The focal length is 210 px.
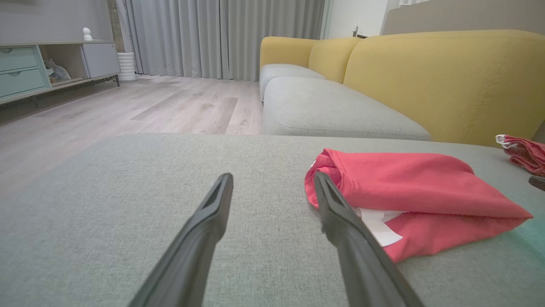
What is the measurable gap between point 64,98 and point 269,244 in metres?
2.704

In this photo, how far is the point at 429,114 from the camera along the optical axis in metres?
0.765

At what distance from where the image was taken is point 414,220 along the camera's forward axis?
0.690ft

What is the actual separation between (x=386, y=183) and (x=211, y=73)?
12.203ft

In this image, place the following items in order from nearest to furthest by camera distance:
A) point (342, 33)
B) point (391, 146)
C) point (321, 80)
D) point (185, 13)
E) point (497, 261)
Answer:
point (497, 261), point (391, 146), point (321, 80), point (342, 33), point (185, 13)

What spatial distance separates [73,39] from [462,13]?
3.255 meters

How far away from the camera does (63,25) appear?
191.6 centimetres

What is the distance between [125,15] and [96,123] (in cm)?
255.8

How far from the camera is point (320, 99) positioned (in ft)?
2.723

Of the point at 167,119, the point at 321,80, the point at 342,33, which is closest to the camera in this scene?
the point at 321,80

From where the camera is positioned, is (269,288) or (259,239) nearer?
(269,288)

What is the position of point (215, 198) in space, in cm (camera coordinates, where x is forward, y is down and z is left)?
(9.0, 1.6, 2.5)

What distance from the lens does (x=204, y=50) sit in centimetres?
325.8

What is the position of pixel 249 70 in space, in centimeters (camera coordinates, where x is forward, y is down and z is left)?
(344.2, -153.2, 38.4)

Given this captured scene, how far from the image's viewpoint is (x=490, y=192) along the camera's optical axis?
22.5 cm

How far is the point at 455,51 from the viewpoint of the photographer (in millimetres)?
679

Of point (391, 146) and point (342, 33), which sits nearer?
point (391, 146)

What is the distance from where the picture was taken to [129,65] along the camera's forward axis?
263.4cm

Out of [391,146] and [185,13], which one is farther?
[185,13]

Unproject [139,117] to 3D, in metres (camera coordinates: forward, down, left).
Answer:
(1.557, -0.343, 1.011)

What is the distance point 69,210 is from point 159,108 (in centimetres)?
180.9

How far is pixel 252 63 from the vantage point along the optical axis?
3.395 meters

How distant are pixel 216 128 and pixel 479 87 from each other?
1349 mm
